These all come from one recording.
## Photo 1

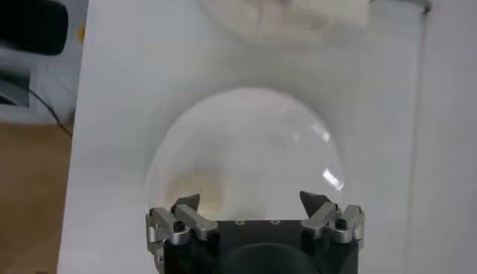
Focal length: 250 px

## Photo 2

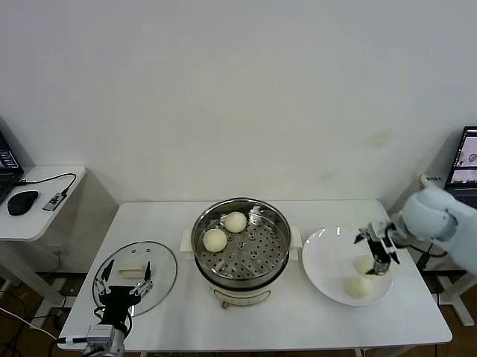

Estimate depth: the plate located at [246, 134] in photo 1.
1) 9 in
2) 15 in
2

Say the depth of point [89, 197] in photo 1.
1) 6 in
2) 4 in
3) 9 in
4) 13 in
4

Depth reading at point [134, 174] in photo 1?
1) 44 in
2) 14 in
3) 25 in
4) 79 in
2

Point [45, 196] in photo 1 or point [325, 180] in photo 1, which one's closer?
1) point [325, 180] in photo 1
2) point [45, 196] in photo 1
1

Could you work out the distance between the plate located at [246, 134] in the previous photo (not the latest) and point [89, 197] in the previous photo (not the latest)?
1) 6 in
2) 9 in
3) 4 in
2

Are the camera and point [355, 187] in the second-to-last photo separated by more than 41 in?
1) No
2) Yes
1

